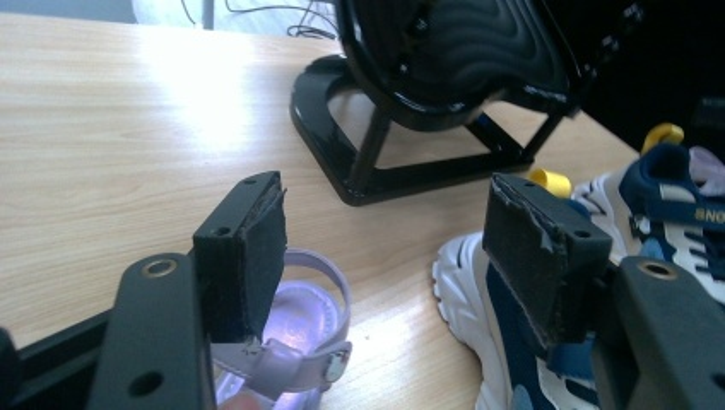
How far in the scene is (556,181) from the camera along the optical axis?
23.0 cm

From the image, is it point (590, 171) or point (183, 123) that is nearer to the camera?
point (183, 123)

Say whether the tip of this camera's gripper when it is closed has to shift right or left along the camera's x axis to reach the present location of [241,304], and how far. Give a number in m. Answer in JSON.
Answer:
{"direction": "left", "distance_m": 0.030}

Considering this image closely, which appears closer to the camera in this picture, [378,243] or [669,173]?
[378,243]

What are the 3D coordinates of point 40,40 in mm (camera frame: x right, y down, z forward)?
(-306, -157, 350)

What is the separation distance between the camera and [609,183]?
385 millimetres

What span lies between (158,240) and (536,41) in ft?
1.289

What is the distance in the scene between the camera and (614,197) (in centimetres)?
37.1

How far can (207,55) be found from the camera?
1.368 ft

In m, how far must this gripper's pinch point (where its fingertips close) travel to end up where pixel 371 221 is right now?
0.205

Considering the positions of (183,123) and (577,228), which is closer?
(577,228)

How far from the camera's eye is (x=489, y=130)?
1.530 feet

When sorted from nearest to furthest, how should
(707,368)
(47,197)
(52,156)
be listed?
(707,368) < (47,197) < (52,156)

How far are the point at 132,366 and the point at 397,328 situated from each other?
8.43 inches

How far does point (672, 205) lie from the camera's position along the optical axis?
1.027ft

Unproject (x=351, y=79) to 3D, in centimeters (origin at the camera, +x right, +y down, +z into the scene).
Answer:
(-1.4, -16.0, 47.0)

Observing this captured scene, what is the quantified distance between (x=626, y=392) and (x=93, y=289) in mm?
248

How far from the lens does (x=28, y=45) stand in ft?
1.116

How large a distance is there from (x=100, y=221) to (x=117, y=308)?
0.727ft

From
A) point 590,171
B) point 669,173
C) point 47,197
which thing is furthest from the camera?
point 590,171

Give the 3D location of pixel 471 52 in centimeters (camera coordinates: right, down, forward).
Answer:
(9.4, -13.3, 32.1)

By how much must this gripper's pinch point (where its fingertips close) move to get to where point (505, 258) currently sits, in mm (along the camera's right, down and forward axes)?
(33, 19, -10)

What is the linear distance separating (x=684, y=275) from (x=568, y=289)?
1.9cm

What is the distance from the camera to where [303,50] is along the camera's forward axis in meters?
0.495

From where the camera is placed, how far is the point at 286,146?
0.348 meters

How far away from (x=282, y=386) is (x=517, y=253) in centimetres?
10.5

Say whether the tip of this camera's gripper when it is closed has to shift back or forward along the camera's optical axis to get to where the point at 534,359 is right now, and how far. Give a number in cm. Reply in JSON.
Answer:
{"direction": "forward", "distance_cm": 8.0}
